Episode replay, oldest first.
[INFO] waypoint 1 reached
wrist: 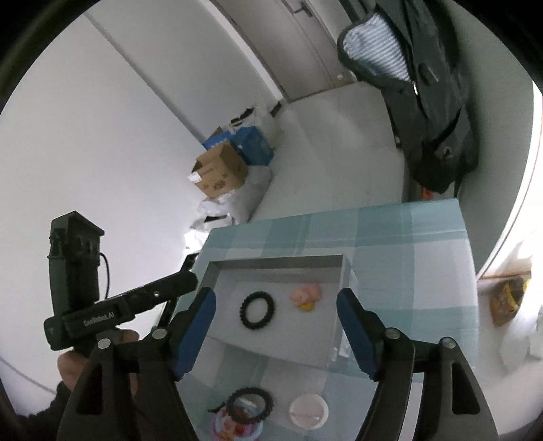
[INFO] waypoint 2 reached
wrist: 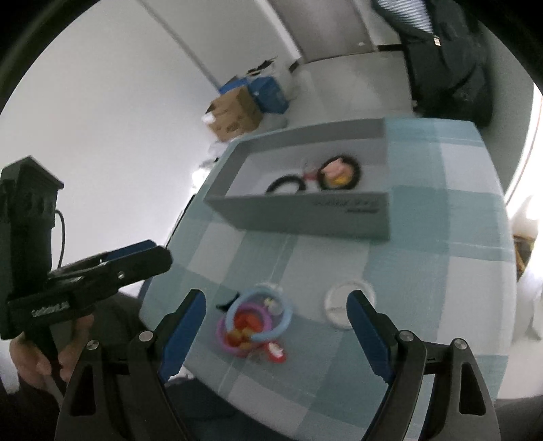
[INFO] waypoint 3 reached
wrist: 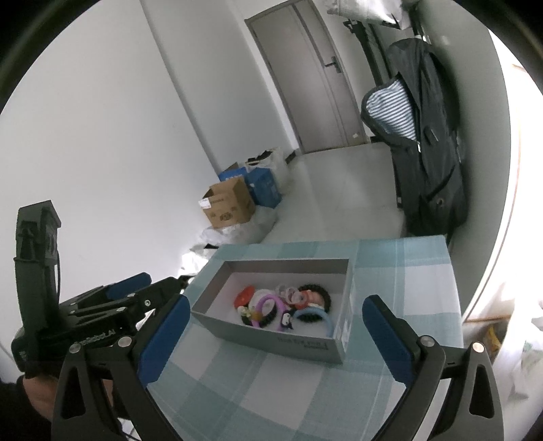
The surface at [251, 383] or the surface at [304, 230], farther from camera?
The surface at [304, 230].
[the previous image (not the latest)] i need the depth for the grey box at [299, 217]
Roughly 18.0 cm.
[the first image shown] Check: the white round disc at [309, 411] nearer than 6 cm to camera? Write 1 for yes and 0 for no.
0
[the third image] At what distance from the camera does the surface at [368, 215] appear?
Roughly 105.4 cm.
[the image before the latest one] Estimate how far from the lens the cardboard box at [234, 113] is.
Roughly 95.6 cm.
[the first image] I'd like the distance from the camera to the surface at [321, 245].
Roughly 26.9 cm.
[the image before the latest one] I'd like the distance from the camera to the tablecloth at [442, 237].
Roughly 13.6 cm.
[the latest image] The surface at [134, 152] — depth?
Roughly 86.1 cm.
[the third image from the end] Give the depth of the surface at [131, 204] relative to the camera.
Roughly 86.9 cm.
